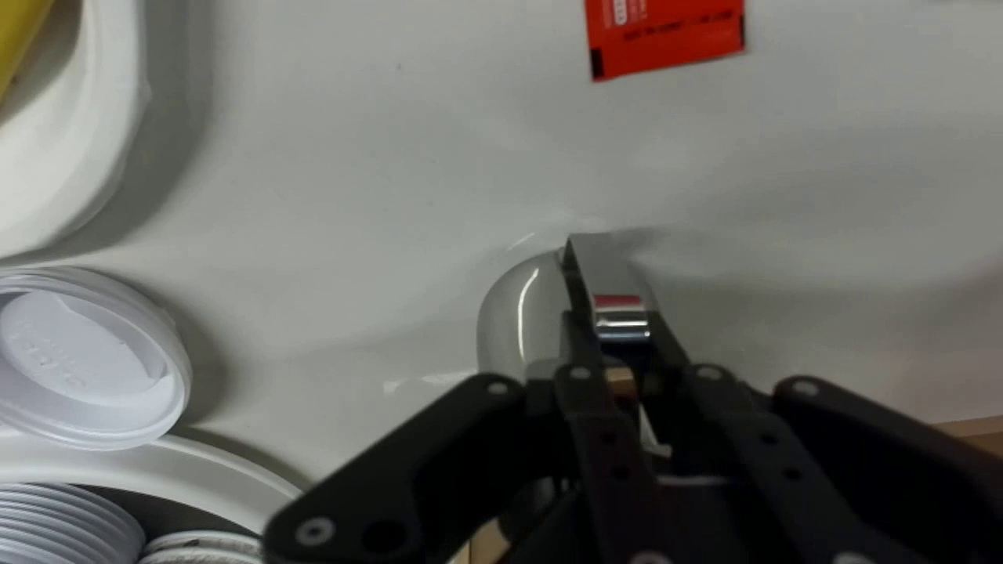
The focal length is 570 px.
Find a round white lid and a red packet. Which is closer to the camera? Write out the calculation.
Round white lid: at (95, 366), depth: about 24.7 cm
Red packet: at (649, 34), depth: about 18.4 cm
Compare the depths: 18.4 < 24.7
Closer: red packet
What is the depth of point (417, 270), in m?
0.233
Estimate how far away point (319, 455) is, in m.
0.296
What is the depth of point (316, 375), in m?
0.264
